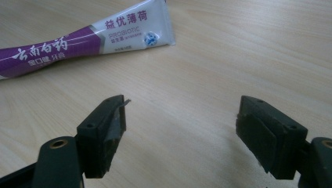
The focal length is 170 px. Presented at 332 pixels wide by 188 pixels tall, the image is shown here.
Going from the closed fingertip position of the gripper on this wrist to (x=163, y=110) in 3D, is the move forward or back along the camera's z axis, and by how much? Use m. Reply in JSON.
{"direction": "forward", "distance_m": 0.026}

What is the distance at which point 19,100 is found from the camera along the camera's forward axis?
6.63 inches

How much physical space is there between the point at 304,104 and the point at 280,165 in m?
0.08

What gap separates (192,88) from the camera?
144 mm

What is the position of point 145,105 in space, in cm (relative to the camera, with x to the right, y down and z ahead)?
(-1.7, 1.0, 14.3)

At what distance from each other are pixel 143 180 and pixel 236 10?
185mm

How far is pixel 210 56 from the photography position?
0.16m

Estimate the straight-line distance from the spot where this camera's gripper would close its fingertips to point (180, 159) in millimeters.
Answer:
39

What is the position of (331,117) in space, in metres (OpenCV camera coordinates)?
(0.113, 0.016, 0.115)

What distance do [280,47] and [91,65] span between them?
0.593 ft

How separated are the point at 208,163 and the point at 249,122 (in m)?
0.05

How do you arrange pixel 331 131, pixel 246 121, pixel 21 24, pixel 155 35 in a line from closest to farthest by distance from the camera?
pixel 246 121
pixel 331 131
pixel 155 35
pixel 21 24

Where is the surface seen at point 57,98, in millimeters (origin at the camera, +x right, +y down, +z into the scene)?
(-103, 4, 162)

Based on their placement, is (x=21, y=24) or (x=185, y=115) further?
(x=21, y=24)

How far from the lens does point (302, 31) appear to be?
0.15m

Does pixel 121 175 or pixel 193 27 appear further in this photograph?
pixel 193 27

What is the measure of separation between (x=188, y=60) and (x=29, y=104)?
15.9cm

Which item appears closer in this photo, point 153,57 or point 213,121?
point 213,121

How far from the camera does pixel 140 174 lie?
0.12 metres

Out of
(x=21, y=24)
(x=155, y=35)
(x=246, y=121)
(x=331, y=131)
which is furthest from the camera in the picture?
(x=21, y=24)

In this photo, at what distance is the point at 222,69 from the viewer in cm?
14.8

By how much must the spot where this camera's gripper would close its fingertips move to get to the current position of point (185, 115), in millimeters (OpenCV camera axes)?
(6, 10, 21)

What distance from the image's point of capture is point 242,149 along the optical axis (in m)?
0.12

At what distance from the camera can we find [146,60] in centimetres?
16.6

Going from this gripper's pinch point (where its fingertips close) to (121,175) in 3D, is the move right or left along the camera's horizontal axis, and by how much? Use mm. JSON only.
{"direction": "left", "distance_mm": 40}

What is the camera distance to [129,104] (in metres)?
0.15
